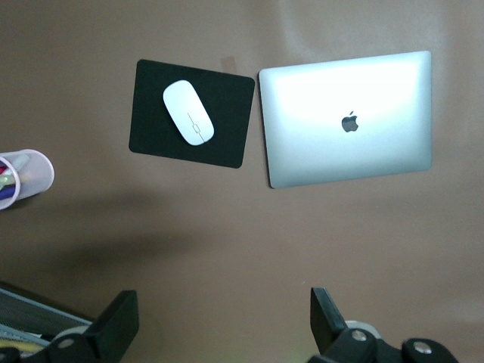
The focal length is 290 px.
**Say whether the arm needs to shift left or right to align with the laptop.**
right

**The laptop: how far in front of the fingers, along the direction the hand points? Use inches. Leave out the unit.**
14.6

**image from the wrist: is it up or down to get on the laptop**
up

